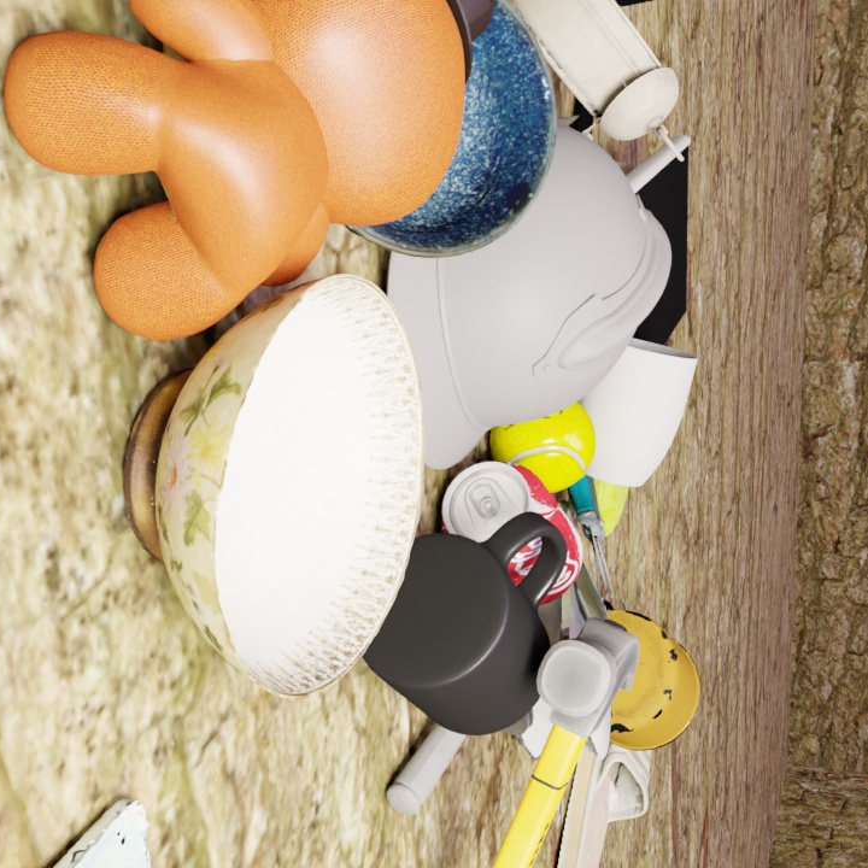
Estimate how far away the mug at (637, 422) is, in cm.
74.1
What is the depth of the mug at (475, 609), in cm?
56.0
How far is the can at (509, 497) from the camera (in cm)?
64.8
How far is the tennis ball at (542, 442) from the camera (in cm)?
68.5
